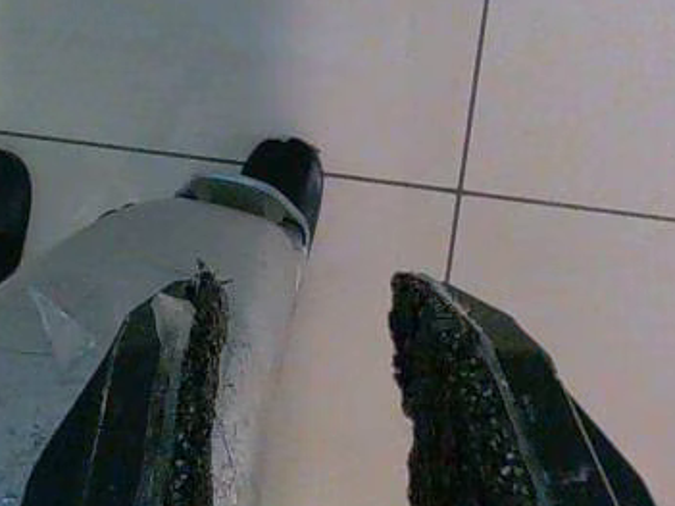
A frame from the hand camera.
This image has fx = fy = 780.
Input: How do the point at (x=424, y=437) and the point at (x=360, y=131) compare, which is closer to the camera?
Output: The point at (x=424, y=437)
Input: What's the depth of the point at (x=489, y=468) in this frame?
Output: About 8.0 centimetres
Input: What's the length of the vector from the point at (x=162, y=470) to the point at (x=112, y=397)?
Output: About 1.1 centimetres
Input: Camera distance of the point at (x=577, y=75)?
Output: About 63.3 centimetres
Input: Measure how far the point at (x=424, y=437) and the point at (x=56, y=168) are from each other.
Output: About 57.1 centimetres
